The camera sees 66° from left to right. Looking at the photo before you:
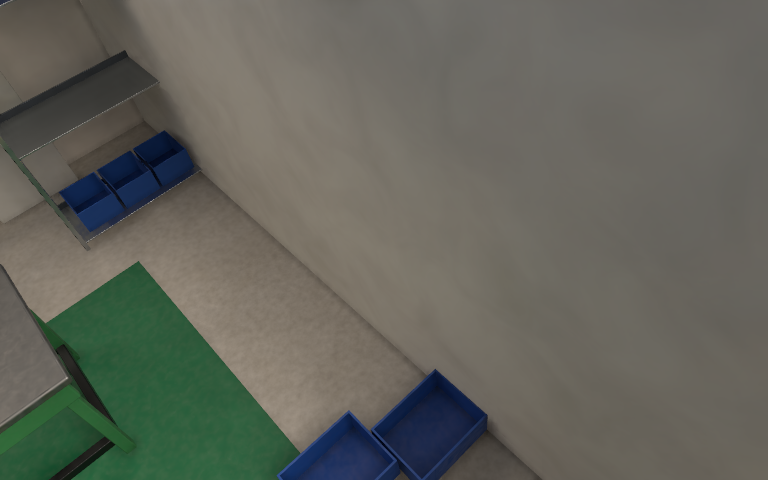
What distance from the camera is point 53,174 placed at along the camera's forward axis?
171.76 inches

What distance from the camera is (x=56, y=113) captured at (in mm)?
3662

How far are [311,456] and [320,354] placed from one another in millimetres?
612

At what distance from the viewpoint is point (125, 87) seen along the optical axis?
12.325 feet

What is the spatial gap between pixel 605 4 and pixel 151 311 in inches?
129.81

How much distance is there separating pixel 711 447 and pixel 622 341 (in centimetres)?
36.8

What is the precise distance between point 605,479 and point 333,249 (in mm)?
1643

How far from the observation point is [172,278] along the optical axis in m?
3.807

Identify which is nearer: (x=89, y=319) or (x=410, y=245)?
(x=410, y=245)

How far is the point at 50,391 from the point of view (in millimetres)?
2447

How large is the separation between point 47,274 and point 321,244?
206.2 cm

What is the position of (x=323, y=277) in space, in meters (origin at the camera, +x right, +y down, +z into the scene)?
(-0.368, 0.228, 3.588)

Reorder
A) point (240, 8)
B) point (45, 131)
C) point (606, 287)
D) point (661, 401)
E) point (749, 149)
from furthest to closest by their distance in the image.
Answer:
point (45, 131), point (240, 8), point (661, 401), point (606, 287), point (749, 149)

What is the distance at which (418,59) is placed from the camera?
5.098ft

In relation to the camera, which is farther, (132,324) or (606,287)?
(132,324)

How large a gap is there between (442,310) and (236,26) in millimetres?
1410

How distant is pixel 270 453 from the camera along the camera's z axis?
2998 millimetres

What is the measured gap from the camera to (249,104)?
2.746 m

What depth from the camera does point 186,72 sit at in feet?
10.496

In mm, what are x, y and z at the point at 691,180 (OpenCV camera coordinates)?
(588, -114, 1129)

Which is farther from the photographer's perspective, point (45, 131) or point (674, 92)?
point (45, 131)

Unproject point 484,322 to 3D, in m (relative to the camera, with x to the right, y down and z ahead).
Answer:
(0.378, 0.310, 2.222)

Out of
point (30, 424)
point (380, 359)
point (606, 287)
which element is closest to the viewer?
point (606, 287)
